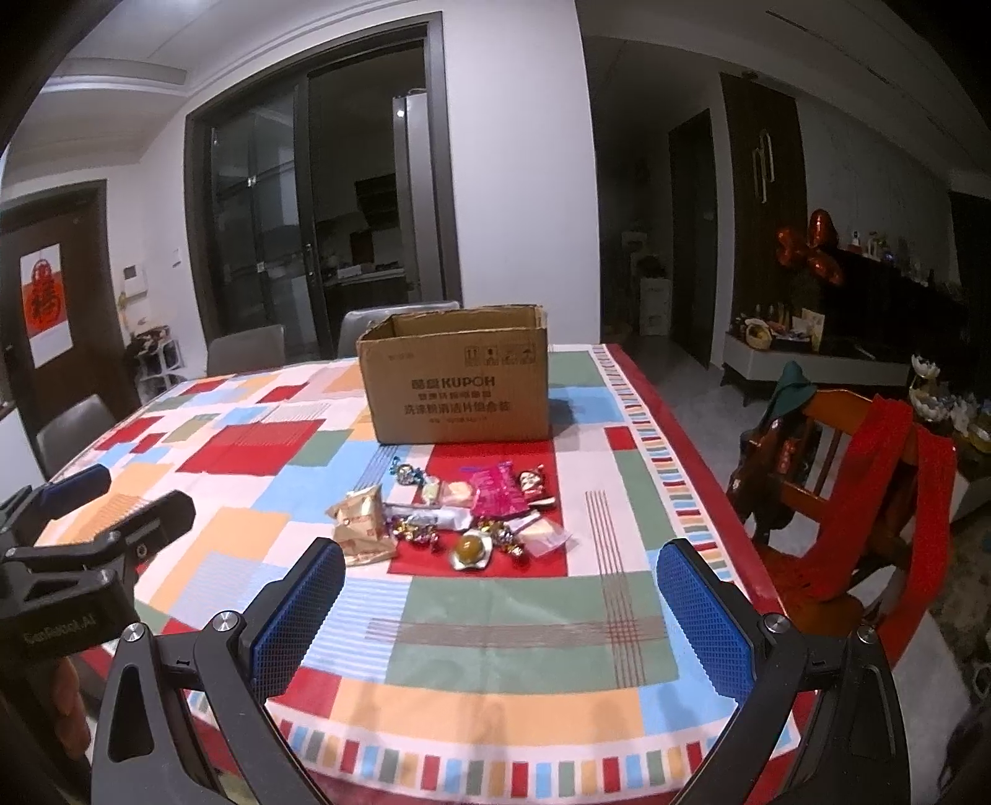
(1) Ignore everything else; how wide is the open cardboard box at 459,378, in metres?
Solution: about 0.231 metres
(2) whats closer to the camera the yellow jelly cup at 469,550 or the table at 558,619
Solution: the table
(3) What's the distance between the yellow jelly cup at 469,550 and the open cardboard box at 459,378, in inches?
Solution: about 8.4 inches
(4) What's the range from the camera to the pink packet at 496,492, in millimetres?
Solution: about 367 millimetres
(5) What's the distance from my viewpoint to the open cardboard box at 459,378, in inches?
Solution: about 17.7 inches
